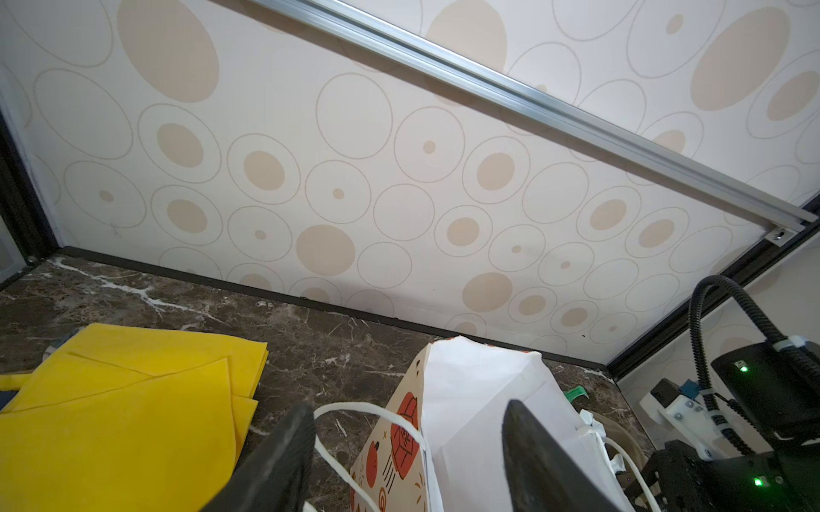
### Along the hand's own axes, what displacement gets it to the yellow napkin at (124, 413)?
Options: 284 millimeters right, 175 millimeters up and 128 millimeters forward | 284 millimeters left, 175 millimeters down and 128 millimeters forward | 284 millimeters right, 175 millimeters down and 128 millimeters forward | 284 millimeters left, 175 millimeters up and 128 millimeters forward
284 millimeters left, 175 millimeters down and 128 millimeters forward

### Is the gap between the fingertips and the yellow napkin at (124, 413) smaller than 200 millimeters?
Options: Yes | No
No

